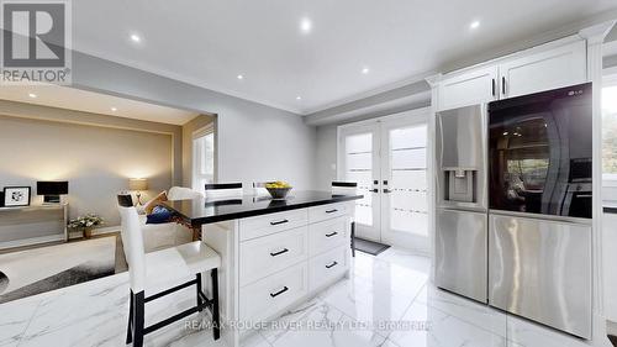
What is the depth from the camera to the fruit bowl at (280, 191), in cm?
206.6
